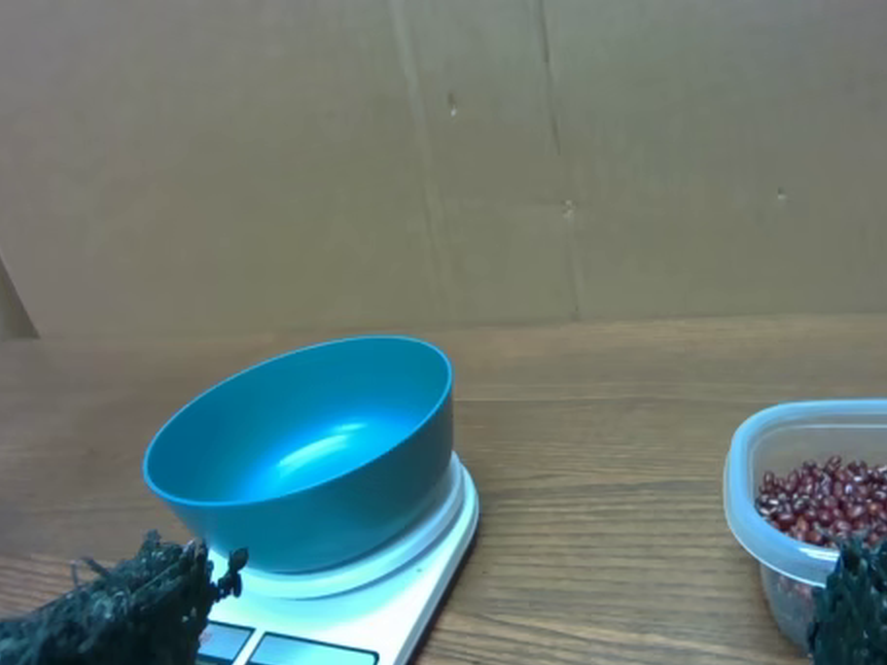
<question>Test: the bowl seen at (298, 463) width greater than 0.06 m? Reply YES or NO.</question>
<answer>YES</answer>
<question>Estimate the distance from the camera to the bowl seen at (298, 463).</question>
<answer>Roughly 0.409 m</answer>
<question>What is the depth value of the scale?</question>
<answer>Roughly 0.304 m</answer>
